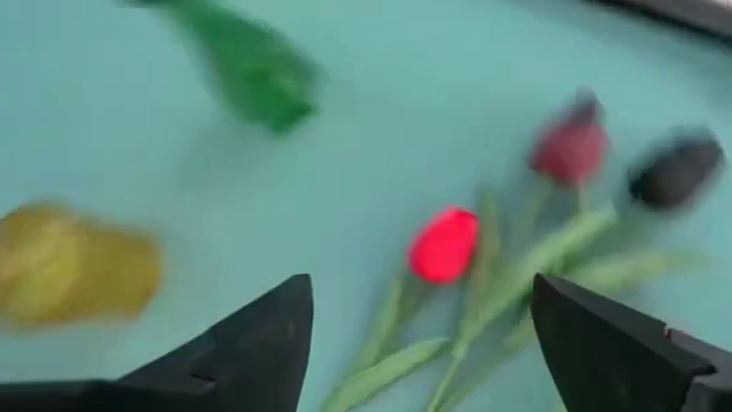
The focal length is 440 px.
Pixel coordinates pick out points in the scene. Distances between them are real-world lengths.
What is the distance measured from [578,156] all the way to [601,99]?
0.059 metres

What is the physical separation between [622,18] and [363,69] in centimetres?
16.9

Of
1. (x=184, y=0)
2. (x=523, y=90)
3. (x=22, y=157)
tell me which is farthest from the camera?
(x=22, y=157)

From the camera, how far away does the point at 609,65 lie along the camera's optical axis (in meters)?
0.262

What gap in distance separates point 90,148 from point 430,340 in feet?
0.979

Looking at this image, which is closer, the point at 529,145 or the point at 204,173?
the point at 529,145

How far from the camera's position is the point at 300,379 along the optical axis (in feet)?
0.301

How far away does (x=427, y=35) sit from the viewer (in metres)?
0.299

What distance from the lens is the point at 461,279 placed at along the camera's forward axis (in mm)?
259

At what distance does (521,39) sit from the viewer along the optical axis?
0.281m

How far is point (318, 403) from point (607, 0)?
0.309 m

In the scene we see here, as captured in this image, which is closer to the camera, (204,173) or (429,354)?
(429,354)

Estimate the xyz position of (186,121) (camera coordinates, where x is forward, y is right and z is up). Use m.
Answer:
(0.335, -0.134, 0.063)

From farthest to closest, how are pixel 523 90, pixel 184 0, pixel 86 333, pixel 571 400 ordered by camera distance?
pixel 86 333
pixel 523 90
pixel 184 0
pixel 571 400

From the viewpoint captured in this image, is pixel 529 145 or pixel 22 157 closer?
pixel 529 145

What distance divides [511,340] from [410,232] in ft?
0.284

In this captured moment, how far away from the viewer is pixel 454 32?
294 millimetres

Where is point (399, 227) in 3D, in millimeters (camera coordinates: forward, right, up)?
(276, 22, -14)

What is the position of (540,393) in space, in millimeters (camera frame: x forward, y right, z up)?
(233, 97, -104)

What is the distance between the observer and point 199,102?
13.20 inches

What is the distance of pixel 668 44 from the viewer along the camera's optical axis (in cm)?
25.5

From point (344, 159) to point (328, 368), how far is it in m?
0.135

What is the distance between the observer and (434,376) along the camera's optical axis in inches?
9.88
